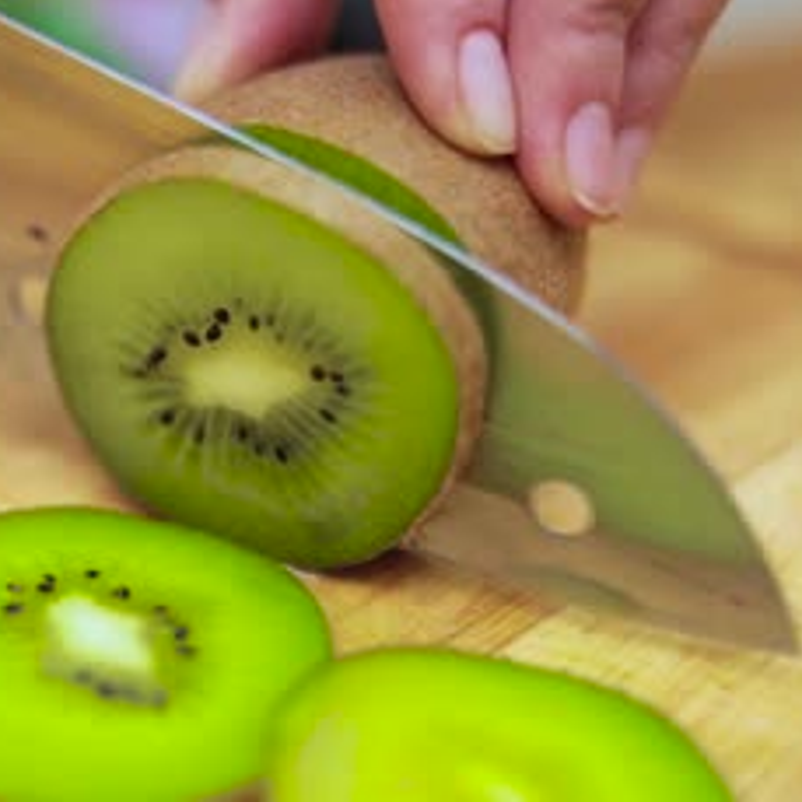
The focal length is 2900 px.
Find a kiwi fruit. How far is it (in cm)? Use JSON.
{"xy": [292, 316], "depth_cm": 32.8}
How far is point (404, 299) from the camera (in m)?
0.319
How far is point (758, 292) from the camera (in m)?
0.434
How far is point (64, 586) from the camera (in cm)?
32.0
